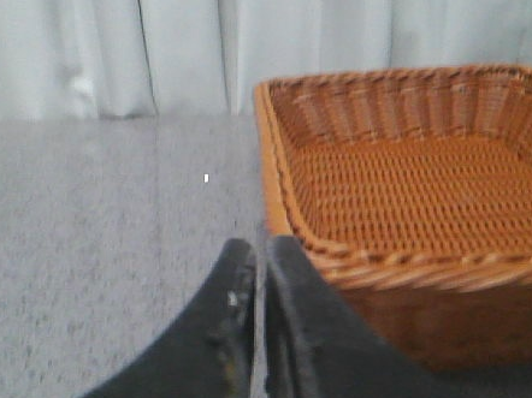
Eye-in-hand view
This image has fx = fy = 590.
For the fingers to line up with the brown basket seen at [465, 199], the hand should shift 0.142 metres to the right.
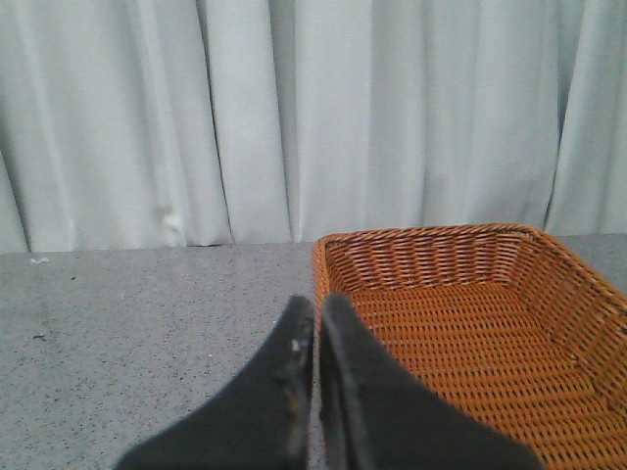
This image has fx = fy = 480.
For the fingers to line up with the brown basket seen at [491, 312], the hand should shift 0.174 metres to the right.
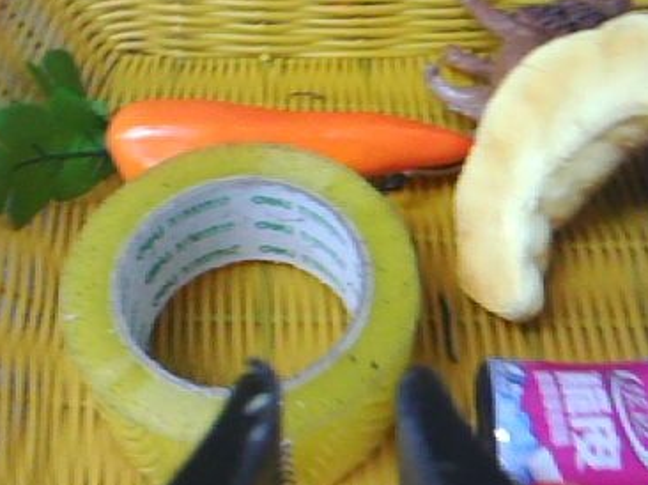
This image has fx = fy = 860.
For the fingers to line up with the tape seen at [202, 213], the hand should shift 0.041 metres to the left.
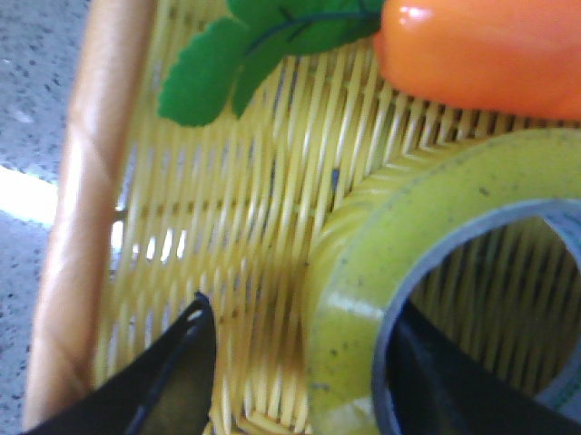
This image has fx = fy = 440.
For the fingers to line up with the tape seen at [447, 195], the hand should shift 0.033 metres to the right.
